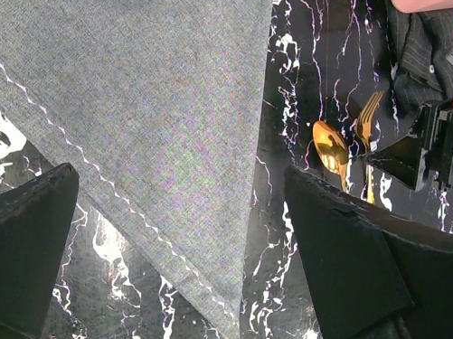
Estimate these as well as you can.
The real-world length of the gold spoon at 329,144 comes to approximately 82 mm.
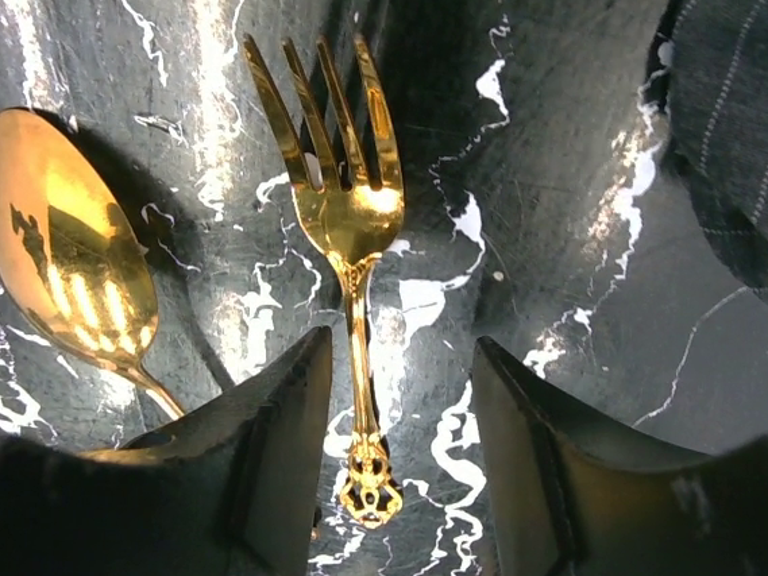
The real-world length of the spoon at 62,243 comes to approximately 72 mm.
